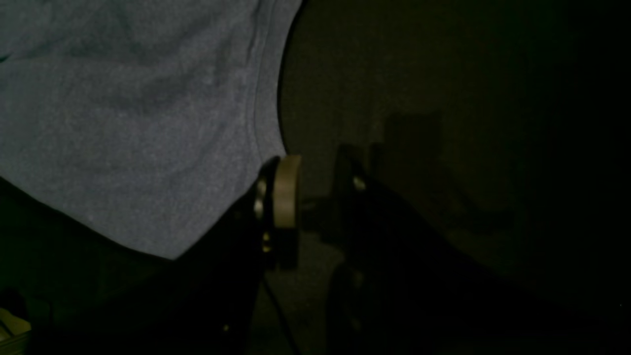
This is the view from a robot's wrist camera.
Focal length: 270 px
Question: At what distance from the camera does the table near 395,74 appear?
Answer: 24.0cm.

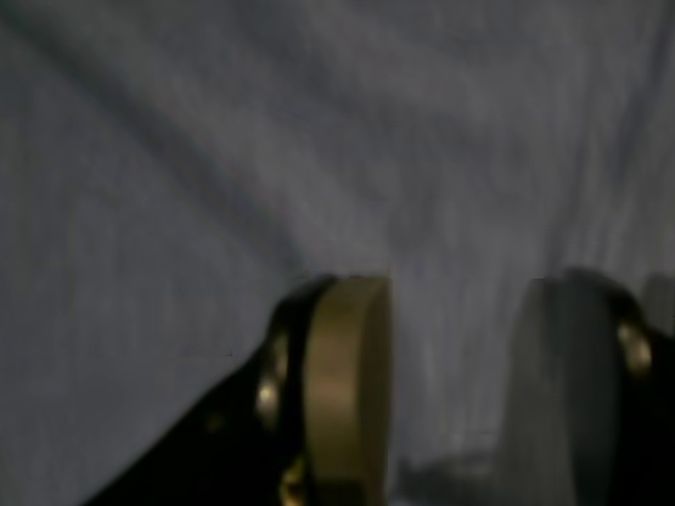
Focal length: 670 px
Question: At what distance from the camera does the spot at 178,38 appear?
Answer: 29.5cm.

